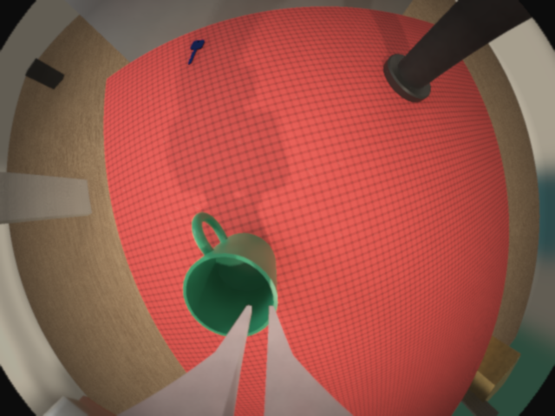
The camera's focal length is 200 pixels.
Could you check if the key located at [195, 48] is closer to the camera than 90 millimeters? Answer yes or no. no
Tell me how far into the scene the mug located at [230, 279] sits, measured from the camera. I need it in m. 0.235 meters
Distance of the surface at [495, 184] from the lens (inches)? 9.6 inches
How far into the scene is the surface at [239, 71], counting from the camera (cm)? 22.9 centimeters
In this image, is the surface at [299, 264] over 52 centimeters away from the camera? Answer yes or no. no
